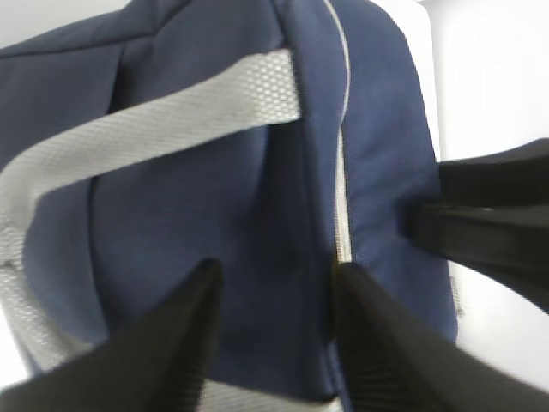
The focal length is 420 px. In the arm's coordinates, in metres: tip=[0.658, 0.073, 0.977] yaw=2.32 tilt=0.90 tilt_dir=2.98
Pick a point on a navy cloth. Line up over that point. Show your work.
Navy cloth: at (244, 199)
Going straight down, the gripper lands at: (269, 301)
Error right in the picture ≈ -0.007 m
Error up in the picture ≈ 0.030 m
Picture right, in the arm's axes = (cos(yaw), sin(yaw)) = (cos(2.32), sin(2.32)) = (-0.681, 0.732)
Picture up, in the arm's axes = (-sin(yaw), cos(yaw)) = (-0.732, -0.681)
Move = error right × picture right + error up × picture up = -0.007 × (-0.681, 0.732) + 0.030 × (-0.732, -0.681) = (-0.017, -0.026) m
Target = tip + move = (0.658, 0.073) + (-0.017, -0.026) = (0.641, 0.047) m
Length of the move = √((-0.017)² + (-0.026)²) = 0.031 m
Lined up before moving (within 0.02 m)? 0.031 ≥ 0.02, so no
